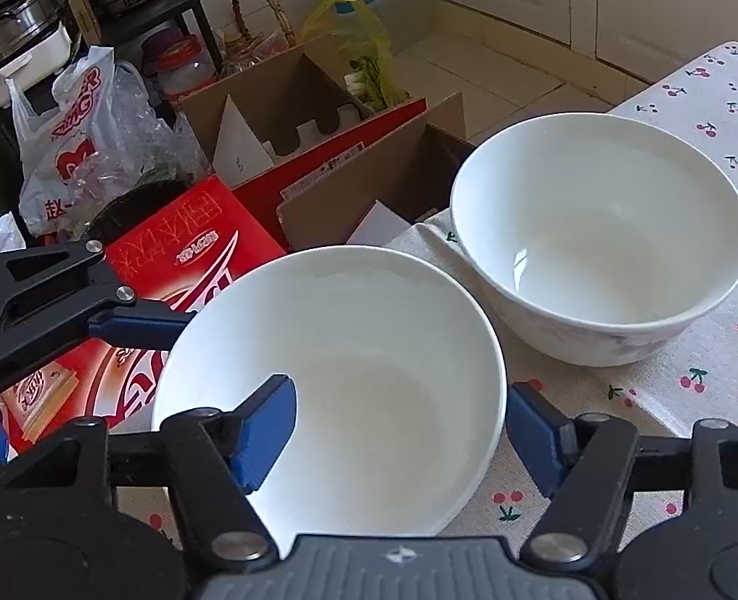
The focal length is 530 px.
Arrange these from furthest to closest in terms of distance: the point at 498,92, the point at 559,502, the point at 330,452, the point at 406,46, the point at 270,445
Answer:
the point at 406,46 → the point at 498,92 → the point at 330,452 → the point at 270,445 → the point at 559,502

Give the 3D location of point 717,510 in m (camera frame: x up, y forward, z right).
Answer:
(-0.029, 0.057, 0.046)

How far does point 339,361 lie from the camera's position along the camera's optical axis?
0.603ft

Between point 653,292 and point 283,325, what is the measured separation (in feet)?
0.505

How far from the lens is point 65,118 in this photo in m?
0.884

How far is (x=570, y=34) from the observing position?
3.679 ft

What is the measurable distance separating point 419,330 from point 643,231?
0.114 m

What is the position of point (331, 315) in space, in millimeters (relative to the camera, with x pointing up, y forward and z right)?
(-5, 183, -13)

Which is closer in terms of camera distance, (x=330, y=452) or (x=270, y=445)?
(x=270, y=445)

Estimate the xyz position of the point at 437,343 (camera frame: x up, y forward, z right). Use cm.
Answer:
(-1.4, 16.7, 2.1)

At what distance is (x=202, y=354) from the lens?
181mm

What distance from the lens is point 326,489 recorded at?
0.533 feet

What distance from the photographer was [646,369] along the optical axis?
19.1 centimetres

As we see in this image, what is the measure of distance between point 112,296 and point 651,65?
3.841ft

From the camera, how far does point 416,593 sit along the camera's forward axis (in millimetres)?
49

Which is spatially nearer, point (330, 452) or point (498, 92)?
point (330, 452)

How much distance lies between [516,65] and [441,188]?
801 millimetres

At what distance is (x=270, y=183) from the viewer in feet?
2.132

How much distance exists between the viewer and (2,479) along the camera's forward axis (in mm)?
67

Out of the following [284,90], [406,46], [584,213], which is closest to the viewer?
[584,213]

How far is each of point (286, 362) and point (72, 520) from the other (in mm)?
126

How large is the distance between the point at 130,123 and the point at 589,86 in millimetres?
1045

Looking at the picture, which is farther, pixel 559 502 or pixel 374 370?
pixel 374 370
